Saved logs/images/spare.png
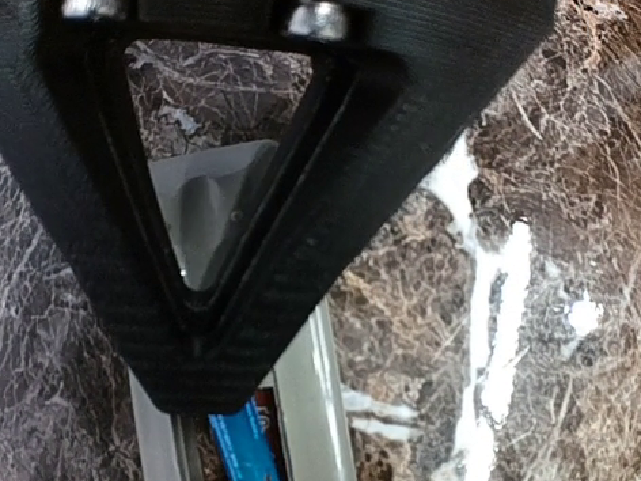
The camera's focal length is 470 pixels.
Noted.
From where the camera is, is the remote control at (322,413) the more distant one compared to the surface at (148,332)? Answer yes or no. Yes.
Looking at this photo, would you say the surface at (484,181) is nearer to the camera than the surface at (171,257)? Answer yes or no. No.
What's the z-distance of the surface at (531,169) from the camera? About 13.0 cm.
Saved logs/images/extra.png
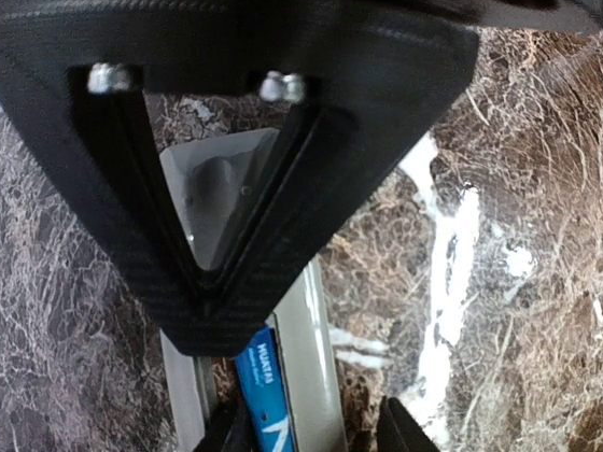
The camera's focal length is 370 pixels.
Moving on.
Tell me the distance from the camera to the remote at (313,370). About 9.2 cm.
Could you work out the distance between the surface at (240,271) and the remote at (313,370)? About 4.2 cm.
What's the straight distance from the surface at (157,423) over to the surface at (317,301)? About 7.2 cm.
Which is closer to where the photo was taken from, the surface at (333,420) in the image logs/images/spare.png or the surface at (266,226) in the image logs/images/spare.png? The surface at (266,226) in the image logs/images/spare.png.
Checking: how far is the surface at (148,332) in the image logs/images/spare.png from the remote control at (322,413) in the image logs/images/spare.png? About 4.5 cm.
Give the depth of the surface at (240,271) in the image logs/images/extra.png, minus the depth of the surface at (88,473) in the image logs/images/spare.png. -4.1 cm.
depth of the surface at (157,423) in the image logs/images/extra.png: About 10.8 cm.
